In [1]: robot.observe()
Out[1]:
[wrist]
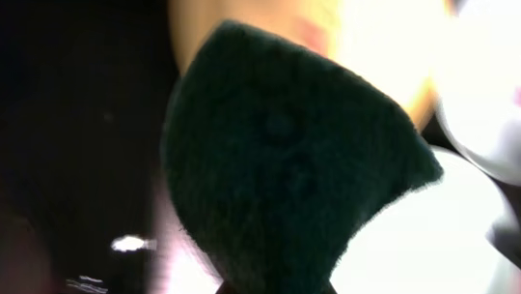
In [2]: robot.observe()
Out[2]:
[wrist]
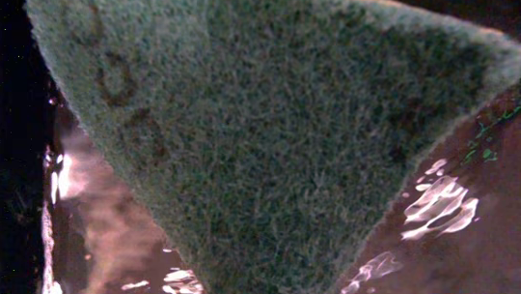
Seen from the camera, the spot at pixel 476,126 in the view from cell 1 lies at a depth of 25 cm.
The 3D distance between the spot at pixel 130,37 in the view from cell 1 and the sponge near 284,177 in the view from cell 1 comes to 18 cm.
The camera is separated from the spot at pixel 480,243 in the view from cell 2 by 10 cm.
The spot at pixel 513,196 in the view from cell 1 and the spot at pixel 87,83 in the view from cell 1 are 37 cm apart.
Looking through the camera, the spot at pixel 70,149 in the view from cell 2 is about 9 cm away.
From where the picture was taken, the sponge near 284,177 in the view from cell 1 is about 6 cm away.
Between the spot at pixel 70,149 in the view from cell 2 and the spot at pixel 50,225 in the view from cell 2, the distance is 3 cm.
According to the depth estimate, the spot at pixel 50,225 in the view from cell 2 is 9 cm from the camera.
